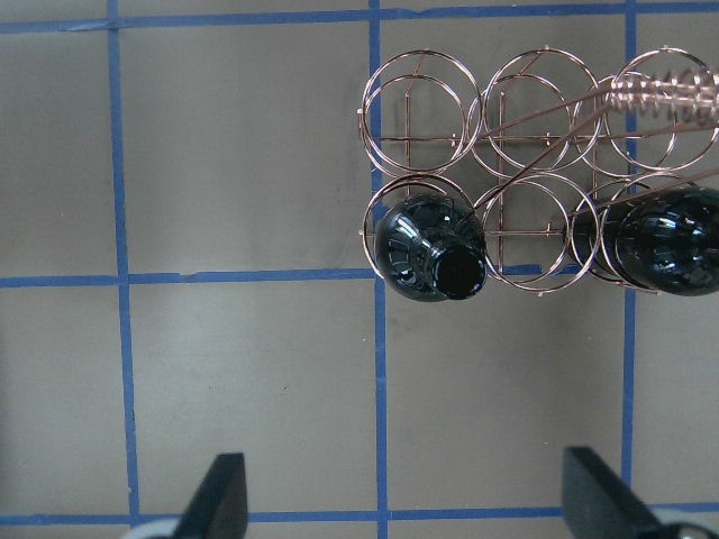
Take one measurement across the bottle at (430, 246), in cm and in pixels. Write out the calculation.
Physical size ≈ 6.9 cm
Opposite edges: (430, 193), (430, 300)
Size in the image = 300 - 193 = 107 px
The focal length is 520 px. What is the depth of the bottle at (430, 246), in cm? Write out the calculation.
Distance from the camera = focal length * physical size / size in the image = 520 * 6.9 / 107 = 33.5 cm
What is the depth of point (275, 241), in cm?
49.0
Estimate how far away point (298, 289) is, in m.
0.49
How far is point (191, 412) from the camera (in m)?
0.50
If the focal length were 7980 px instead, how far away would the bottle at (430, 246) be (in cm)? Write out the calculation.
Distance from the camera = focal length * physical size / size in the image = 7980 * 6.9 / 107 = 514.6 cm
